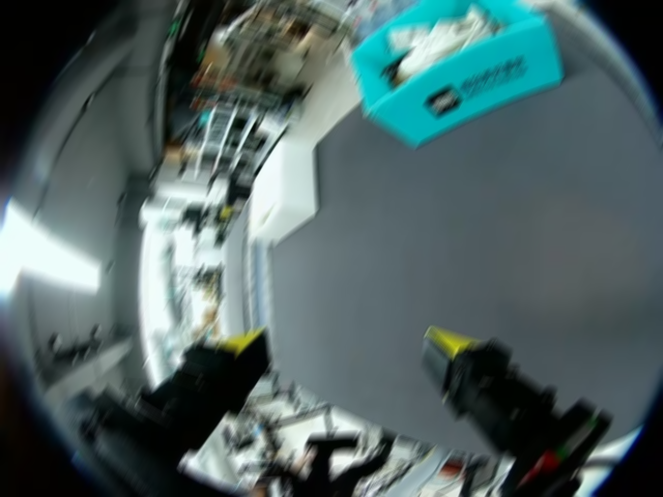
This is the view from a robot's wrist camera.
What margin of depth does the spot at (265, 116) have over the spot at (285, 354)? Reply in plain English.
Depth-wise, the spot at (265, 116) exceeds the spot at (285, 354) by 1.856 metres.

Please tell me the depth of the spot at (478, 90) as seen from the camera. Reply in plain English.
From where the picture was taken, the spot at (478, 90) is about 0.245 metres away.

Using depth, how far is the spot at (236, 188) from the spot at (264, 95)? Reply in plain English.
Between the spot at (236, 188) and the spot at (264, 95), the distance is 1.690 metres.

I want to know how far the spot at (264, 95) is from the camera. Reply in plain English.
Seen from the camera, the spot at (264, 95) lies at a depth of 2.701 metres.

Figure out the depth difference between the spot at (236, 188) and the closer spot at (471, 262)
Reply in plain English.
Compared with the spot at (471, 262), the spot at (236, 188) is farther from the lens by 2.931 metres.

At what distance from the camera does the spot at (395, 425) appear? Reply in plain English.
The camera's distance to the spot at (395, 425) comes out to 0.409 metres.

